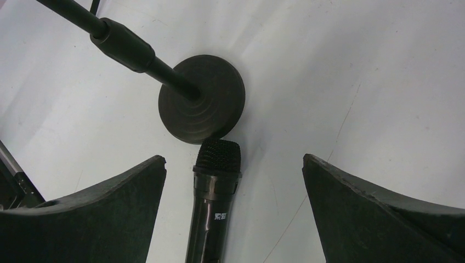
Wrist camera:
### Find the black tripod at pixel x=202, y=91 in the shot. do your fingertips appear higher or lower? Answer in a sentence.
In the shot, the fingertips appear lower than the black tripod at pixel x=202, y=91.

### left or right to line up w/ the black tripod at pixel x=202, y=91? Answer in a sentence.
With the gripper as reference, the black tripod at pixel x=202, y=91 sits to the left.

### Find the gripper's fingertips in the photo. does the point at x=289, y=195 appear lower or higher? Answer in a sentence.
The point at x=289, y=195 is lower in the photo.

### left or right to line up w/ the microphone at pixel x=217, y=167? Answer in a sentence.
With the gripper as reference, the microphone at pixel x=217, y=167 sits to the left.

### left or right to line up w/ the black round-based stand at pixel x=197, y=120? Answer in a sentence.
With the gripper as reference, the black round-based stand at pixel x=197, y=120 sits to the left.

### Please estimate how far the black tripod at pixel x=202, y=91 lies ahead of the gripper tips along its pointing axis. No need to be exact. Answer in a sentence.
Along where the gripper points, the separation between its tips and the black tripod at pixel x=202, y=91 is 0.13 metres.

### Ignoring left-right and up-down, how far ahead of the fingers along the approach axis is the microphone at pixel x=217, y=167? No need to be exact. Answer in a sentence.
Counting only the direction the gripper points, the microphone at pixel x=217, y=167 is ahead of the jaw tips by 0.03 metres.

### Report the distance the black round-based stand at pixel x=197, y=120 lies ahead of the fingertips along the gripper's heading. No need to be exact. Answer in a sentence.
The approach-axis offset between the TCP and the black round-based stand at pixel x=197, y=120 is 0.10 metres.

